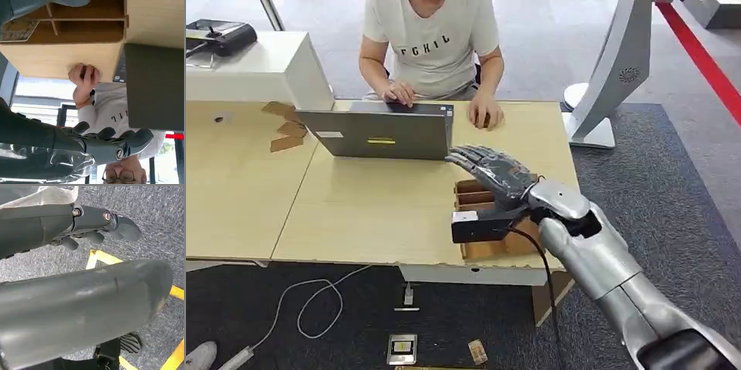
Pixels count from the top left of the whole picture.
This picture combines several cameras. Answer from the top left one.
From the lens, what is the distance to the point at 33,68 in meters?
0.665

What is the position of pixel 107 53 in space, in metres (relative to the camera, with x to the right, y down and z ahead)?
(0.050, -0.121, 0.521)

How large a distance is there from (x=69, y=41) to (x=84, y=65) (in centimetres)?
36.1

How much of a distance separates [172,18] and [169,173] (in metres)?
3.838

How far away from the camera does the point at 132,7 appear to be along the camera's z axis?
13.56 inches

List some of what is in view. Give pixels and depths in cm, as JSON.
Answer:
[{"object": "box", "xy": [18, 30], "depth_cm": 22.7}]

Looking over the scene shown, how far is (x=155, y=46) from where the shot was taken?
45.9 centimetres

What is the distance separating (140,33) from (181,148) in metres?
3.806

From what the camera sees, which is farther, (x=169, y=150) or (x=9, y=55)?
(x=169, y=150)

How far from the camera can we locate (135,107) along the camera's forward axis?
1.120 ft

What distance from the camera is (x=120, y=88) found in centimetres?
94.9

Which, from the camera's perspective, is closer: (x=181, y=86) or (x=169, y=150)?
(x=181, y=86)

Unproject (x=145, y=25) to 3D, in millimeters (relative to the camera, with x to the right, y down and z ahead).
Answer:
(128, -160, 390)

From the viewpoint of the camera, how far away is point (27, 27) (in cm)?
22.9

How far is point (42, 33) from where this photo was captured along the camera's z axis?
26.5 cm

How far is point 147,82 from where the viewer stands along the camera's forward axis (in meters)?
0.382

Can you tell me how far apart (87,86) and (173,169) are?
366.2cm

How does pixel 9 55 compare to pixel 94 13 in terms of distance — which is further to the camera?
pixel 9 55
